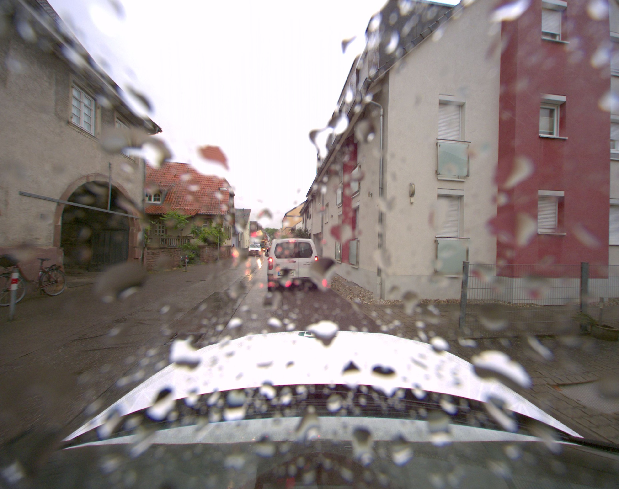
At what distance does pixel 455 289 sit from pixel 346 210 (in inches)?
216

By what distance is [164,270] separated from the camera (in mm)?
12513

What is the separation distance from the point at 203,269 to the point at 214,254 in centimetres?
601

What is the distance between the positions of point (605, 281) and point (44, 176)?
1648cm

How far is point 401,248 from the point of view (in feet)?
22.1

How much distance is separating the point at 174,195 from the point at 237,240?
22799 mm

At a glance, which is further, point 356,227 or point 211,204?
point 211,204

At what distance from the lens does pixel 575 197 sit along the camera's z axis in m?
6.94

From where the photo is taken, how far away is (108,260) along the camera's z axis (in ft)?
33.9

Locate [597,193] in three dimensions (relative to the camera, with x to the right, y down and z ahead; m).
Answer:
(8.61, -1.50, 7.04)

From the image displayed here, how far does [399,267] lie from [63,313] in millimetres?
7863

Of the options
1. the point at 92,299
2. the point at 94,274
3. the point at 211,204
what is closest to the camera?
the point at 92,299

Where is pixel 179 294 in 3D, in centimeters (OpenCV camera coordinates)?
(-407, 153, 700)

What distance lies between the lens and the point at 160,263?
1255 cm

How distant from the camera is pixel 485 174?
7098mm

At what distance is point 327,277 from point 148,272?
889cm

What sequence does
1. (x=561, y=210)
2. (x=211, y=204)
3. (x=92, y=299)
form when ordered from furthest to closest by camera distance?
(x=211, y=204), (x=561, y=210), (x=92, y=299)

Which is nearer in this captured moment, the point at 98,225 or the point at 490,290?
the point at 490,290

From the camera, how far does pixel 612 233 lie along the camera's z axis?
795cm

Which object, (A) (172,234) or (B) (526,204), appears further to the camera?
(A) (172,234)

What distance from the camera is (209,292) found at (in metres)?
7.54

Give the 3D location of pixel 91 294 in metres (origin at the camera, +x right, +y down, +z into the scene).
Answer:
(-6.12, 1.40, 6.36)

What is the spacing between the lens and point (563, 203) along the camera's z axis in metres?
6.89
